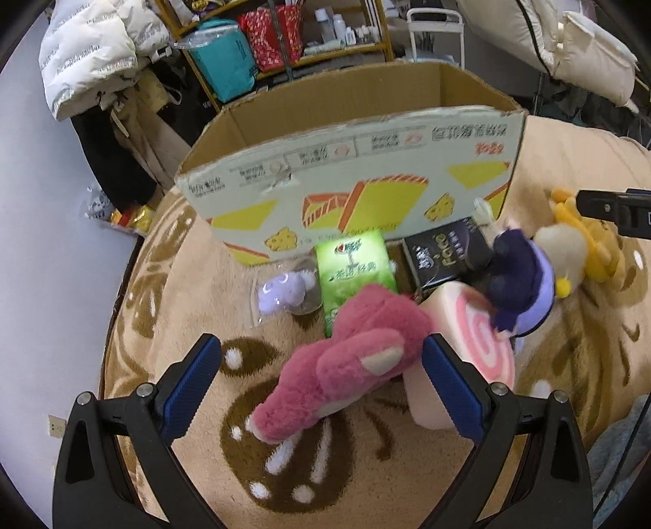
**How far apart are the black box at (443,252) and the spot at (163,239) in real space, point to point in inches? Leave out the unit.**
14.3

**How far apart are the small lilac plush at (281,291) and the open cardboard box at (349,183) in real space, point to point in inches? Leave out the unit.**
3.8

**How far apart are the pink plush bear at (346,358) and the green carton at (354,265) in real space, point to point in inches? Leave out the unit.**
3.4

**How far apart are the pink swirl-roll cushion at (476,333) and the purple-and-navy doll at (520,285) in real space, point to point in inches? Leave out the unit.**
1.4

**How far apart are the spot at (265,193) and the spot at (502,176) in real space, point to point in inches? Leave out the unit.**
7.0

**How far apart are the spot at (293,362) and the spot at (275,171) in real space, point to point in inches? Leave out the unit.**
4.4

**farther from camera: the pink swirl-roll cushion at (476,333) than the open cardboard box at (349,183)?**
No

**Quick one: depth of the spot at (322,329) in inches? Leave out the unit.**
7.3

